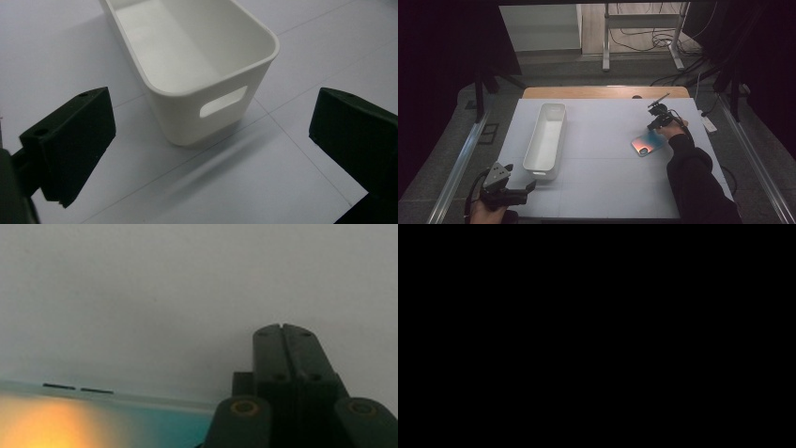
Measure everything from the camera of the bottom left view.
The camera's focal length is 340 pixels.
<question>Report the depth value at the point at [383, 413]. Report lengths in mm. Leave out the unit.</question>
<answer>64</answer>
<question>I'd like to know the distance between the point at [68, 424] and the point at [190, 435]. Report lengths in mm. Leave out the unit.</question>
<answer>42</answer>
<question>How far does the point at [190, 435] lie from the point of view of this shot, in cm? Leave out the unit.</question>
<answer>11.3</answer>
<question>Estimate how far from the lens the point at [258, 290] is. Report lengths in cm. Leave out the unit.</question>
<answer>11.3</answer>
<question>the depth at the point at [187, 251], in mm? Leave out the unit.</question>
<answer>120</answer>
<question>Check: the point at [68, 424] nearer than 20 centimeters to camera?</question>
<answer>yes</answer>
